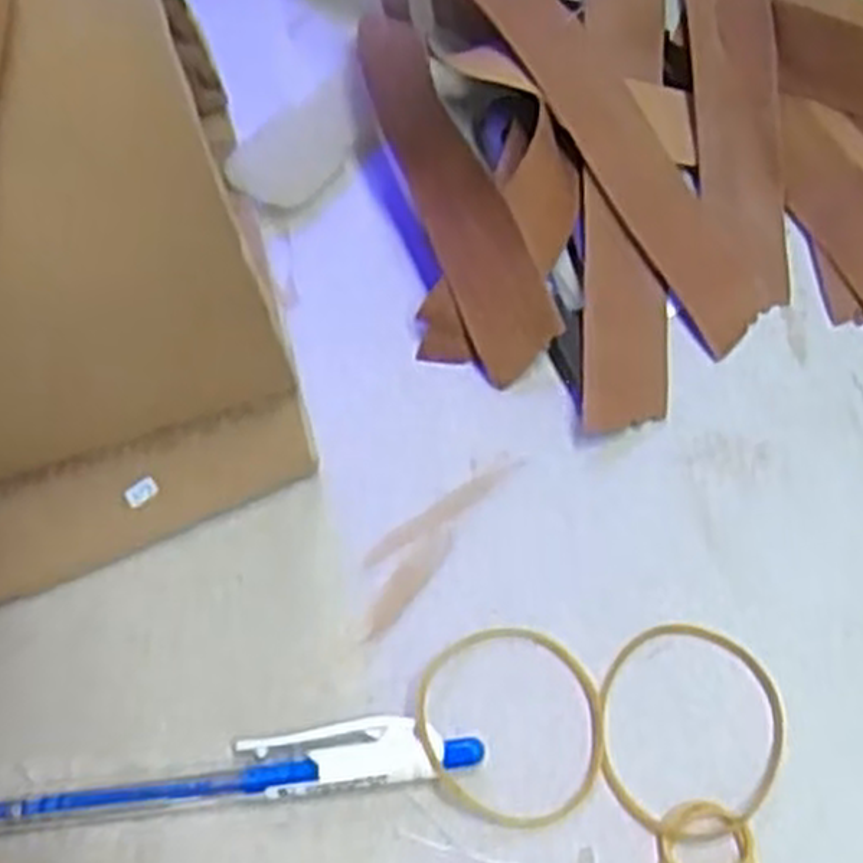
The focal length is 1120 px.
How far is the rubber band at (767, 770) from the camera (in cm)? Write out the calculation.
Edges: (658, 624), (658, 831)
Real size ~ 4.9 cm
Size in the image = 831 - 624 = 207 px
Distance from the camera = focal length * real size / size in the image = 1120 * 4.9 / 207 = 26.5 cm
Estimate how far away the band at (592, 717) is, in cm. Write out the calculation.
Edges: (510, 627), (510, 830)
Real size ~ 4.8 cm
Size in the image = 830 - 627 = 203 px
Distance from the camera = focal length * real size / size in the image = 1120 * 4.8 / 203 = 26.5 cm
